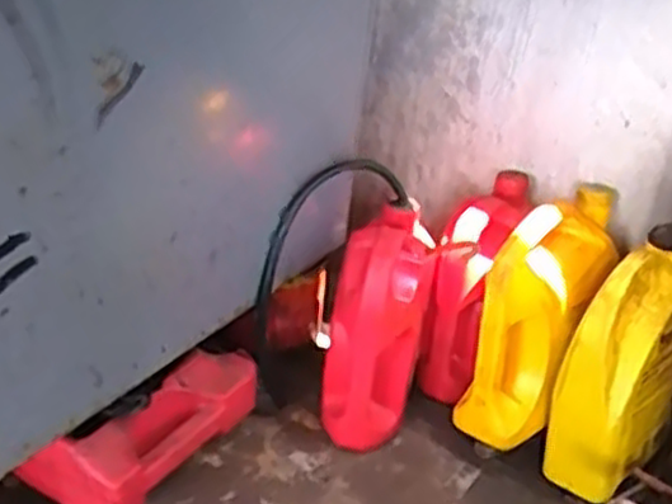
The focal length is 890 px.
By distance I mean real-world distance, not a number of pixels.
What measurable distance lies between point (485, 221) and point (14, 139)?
0.635m

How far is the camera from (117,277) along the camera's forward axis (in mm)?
874

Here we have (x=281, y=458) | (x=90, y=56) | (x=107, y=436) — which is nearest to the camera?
(x=90, y=56)

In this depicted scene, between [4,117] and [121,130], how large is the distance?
135mm

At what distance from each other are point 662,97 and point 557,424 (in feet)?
1.369

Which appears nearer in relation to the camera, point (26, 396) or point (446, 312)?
point (26, 396)

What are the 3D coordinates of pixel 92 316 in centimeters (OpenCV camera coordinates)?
(-24.0, 6.4, 86.5)

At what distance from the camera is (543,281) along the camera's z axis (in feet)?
3.552

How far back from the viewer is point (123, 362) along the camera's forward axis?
92.3cm

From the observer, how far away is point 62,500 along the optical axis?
0.995 metres

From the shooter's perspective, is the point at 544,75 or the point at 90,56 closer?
the point at 90,56

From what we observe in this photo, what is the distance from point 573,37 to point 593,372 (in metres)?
0.408

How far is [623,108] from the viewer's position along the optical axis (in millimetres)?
1112

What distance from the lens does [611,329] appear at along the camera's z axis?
1038mm

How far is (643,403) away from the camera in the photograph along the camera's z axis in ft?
3.563

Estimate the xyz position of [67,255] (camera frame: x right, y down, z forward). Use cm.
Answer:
(-24.5, 0.3, 80.3)

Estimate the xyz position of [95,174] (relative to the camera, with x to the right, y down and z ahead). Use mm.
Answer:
(-217, -70, 793)

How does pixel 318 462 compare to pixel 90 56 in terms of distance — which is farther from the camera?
pixel 318 462

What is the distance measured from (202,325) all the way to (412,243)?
284 mm

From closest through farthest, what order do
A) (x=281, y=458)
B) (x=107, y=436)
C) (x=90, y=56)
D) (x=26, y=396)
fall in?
1. (x=90, y=56)
2. (x=26, y=396)
3. (x=107, y=436)
4. (x=281, y=458)

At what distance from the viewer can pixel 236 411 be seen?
1.111 meters

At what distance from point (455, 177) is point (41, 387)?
2.265ft

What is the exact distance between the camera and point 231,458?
1.134 meters
